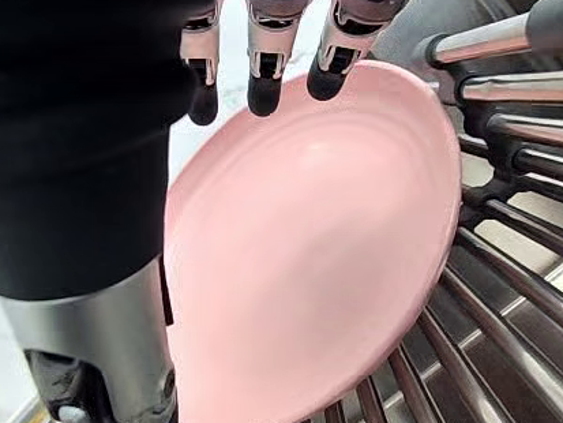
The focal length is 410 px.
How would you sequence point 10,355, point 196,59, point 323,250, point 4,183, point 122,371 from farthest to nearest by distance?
1. point 10,355
2. point 323,250
3. point 196,59
4. point 122,371
5. point 4,183

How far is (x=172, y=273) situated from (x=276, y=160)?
97 mm

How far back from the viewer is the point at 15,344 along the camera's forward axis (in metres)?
0.450

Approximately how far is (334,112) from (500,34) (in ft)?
0.353

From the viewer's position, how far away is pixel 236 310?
0.730ft

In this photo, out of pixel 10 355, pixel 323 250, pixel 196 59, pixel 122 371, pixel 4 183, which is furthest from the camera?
pixel 10 355

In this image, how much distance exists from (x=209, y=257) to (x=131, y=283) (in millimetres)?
202

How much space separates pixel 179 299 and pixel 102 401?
0.188 meters

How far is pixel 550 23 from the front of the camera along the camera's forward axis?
11.4 cm

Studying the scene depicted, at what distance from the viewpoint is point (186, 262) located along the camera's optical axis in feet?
0.860

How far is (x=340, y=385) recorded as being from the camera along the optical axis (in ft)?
0.457

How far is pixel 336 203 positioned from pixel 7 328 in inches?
17.15

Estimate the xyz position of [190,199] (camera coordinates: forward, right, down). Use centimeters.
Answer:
(28.5, -6.4, -0.8)

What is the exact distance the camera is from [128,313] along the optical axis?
6.0cm

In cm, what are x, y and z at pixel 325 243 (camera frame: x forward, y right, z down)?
(21.0, 2.1, 1.6)

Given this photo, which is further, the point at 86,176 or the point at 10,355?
the point at 10,355

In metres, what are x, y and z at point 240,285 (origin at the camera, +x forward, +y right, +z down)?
(0.232, -0.023, 0.041)

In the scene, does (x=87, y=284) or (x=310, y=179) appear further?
(x=310, y=179)

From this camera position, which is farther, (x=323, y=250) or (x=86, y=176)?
(x=323, y=250)

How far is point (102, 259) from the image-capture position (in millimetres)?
53

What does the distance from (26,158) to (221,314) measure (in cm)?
19.6

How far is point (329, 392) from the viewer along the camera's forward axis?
0.459 ft

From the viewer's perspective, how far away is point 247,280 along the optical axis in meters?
0.231
